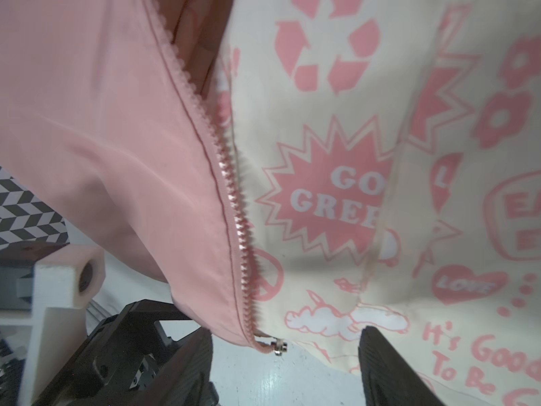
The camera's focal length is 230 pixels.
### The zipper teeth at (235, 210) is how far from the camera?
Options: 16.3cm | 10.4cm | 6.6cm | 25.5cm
10.4cm

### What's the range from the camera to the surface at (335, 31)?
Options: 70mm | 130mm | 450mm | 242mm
70mm

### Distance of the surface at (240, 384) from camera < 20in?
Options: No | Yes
Yes

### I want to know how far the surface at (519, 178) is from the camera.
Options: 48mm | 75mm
75mm

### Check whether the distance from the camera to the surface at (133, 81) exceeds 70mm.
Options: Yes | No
Yes

